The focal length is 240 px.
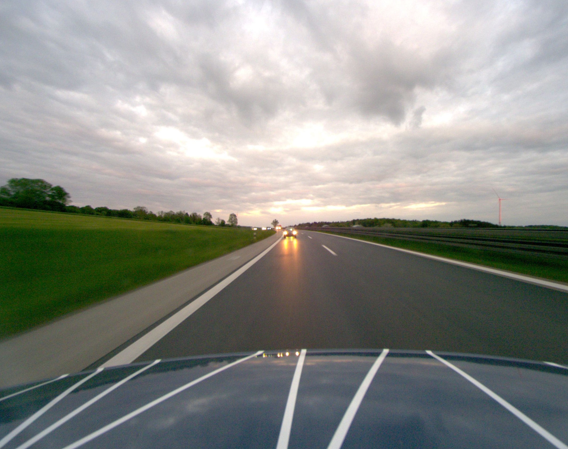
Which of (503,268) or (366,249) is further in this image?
(366,249)

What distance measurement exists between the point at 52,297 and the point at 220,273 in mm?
4359

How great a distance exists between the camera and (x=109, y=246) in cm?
1204

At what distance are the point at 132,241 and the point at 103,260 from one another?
13.9ft

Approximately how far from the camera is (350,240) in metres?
24.1

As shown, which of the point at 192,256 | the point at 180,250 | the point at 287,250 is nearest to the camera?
the point at 192,256

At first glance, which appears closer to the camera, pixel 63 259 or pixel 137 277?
pixel 137 277

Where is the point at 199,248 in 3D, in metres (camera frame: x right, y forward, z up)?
(-5.81, 17.63, -1.65)

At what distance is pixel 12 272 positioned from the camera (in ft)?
23.3

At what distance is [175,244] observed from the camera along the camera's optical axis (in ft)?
52.5

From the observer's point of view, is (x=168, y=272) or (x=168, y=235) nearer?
(x=168, y=272)

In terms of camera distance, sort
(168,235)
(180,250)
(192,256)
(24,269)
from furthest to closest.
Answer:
(168,235) → (180,250) → (192,256) → (24,269)

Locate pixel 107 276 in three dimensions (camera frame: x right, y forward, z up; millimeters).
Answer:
(-4874, 7245, -1445)

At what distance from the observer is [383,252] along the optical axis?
13.4 meters

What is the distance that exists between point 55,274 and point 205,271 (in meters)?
4.16

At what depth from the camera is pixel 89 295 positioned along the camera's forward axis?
5926 mm

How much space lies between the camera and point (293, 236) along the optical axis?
33.4m

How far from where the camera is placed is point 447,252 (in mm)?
10648

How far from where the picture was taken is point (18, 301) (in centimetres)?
586

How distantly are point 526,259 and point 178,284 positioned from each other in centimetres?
1018

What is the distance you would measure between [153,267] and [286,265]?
4.86 m

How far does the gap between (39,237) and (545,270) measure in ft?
57.7

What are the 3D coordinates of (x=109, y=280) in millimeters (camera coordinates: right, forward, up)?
(-4713, 7068, -1516)
